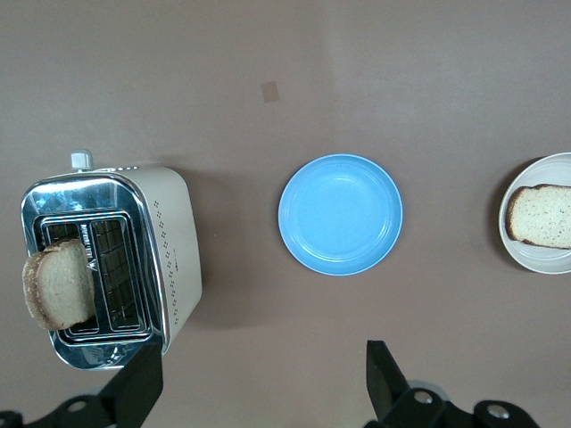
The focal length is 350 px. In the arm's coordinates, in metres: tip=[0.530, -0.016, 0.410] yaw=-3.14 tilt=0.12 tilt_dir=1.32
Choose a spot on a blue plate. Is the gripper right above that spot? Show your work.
Blue plate: at (340, 213)
Going straight down, the gripper lands at: (289, 206)
Gap right in the image ≈ 0.083 m
Gap up in the image ≈ -0.015 m
Image right, in the arm's axes = (cos(yaw), sin(yaw)) = (cos(-3.14), sin(-3.14)) = (-1.000, -0.002)
Image up, in the arm's axes = (-sin(yaw), cos(yaw)) = (0.002, -1.000)
Move = gap right · image right + gap up · image up = 0.083 · (-1.000, -0.002) + (-0.015) · (0.002, -1.000) = (-0.083, 0.015) m
Goal = tip + move = (0.530, -0.016) + (-0.083, 0.015) = (0.447, -0.001) m
Distance to move = √((-0.083)² + 0.015²) = 0.084 m
Lined up (within 0.02 m)? 0.084 ≥ 0.02, so no
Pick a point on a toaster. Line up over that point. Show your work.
Toaster: at (129, 213)
Going straight down, the gripper lands at: (289, 206)
Gap right in the image ≈ -0.179 m
Gap up in the image ≈ 0.022 m (as if seen from straight overhead; perspective puts the point's pixel below the landing spot)
Image right, in the arm's axes = (cos(yaw), sin(yaw)) = (cos(-3.14), sin(-3.14)) = (-1.000, -0.002)
Image up, in the arm's axes = (-sin(yaw), cos(yaw)) = (0.002, -1.000)
Move = gap right · image right + gap up · image up = -0.179 · (-1.000, -0.002) + 0.022 · (0.002, -1.000) = (0.179, -0.022) m
Goal = tip + move = (0.530, -0.016) + (0.179, -0.022) = (0.709, -0.038) m
Distance to move = √(0.179² + (-0.022)²) = 0.180 m
Lined up before the move (within 0.02 m)? 0.180 ≥ 0.02, so no
